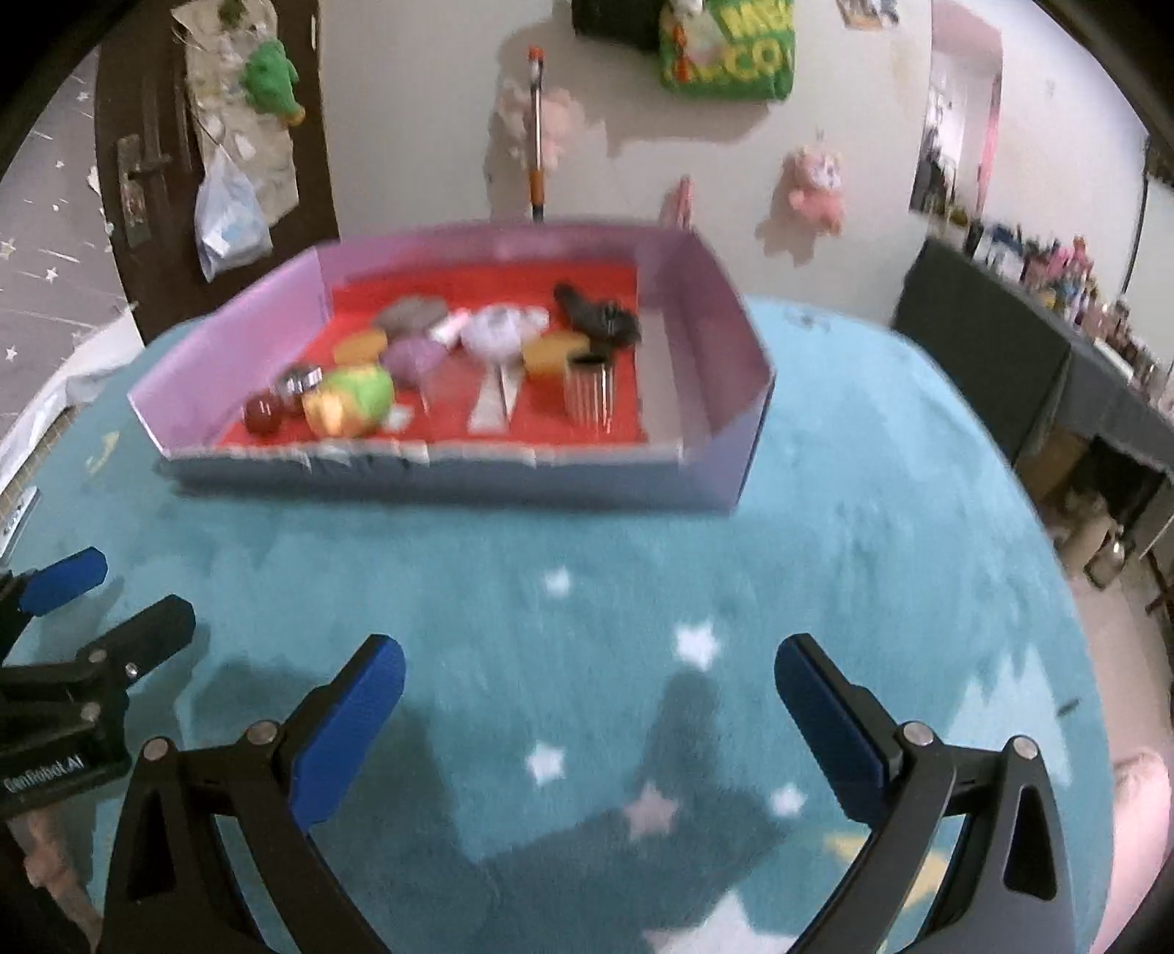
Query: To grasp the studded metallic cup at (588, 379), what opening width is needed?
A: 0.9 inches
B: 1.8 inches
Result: A
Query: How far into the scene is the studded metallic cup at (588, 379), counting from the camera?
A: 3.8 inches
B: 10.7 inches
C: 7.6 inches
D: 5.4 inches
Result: C
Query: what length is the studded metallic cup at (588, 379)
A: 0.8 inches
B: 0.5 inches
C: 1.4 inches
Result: C
